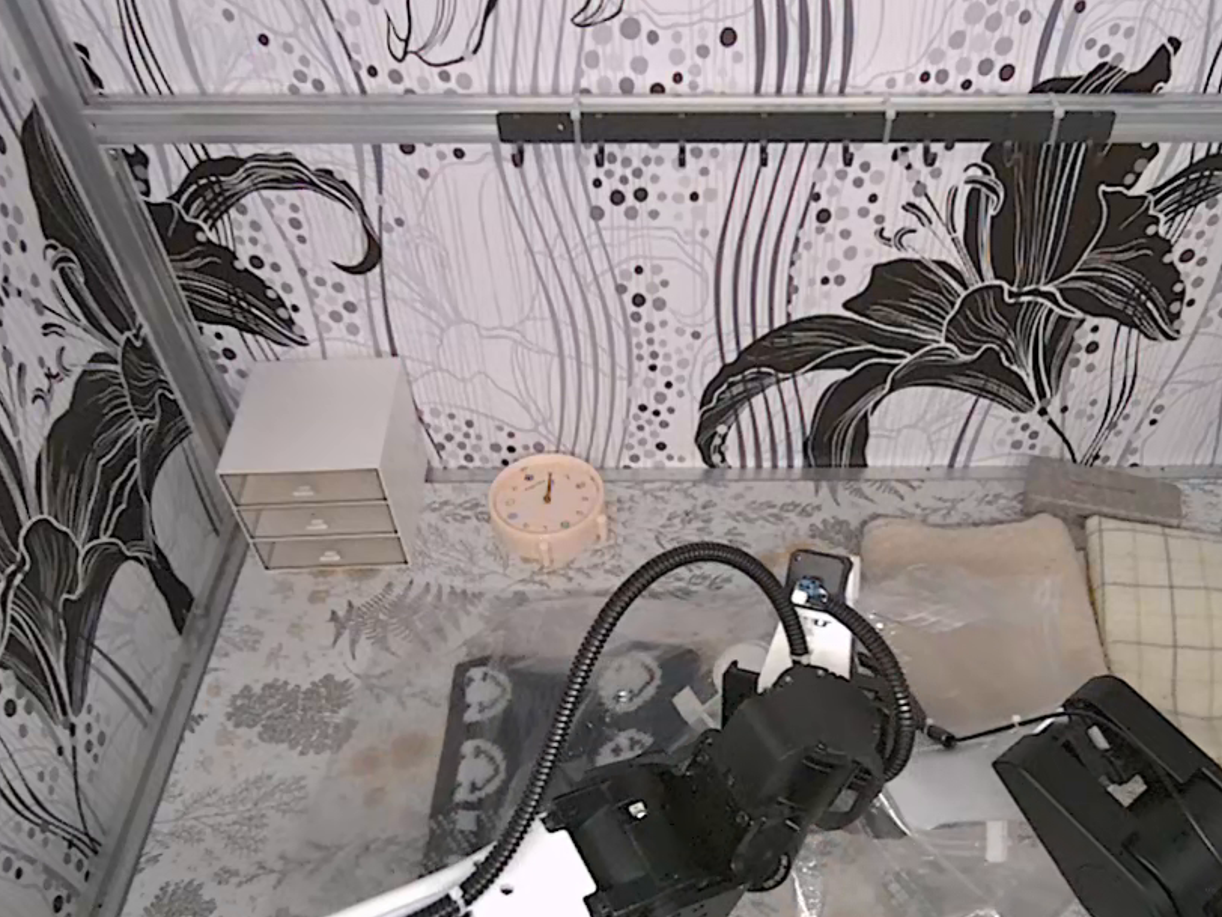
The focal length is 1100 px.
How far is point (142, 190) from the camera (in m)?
0.997
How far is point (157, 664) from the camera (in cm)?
111.7
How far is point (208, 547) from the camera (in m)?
1.231
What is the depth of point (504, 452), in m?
1.258
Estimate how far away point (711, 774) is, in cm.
53.9
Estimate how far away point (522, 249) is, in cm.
105.9
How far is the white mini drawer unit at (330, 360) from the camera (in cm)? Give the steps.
Endpoints: (253, 359), (407, 362)
True size ~ 16.3 cm
Size in pixels = sqrt((407 - 253)**2 + (362 - 359)**2) = 154 px
Distance from the camera = focal length * true size / size in pixels = 1100 * 16.3 / 154 = 116.4 cm
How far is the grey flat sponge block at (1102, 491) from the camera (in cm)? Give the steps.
Endpoints: (1024, 483), (1181, 499)
True size ~ 16.9 cm
Size in pixels = sqrt((1181 - 1024)**2 + (499 - 483)**2) = 158 px
Distance from the camera = focal length * true size / size in pixels = 1100 * 16.9 / 158 = 117.7 cm
